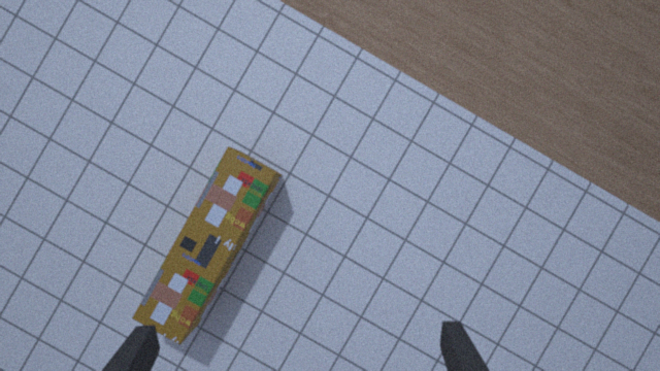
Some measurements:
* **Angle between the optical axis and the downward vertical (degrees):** 1
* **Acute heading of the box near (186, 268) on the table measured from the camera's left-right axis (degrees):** 61
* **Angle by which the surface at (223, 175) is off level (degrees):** 0
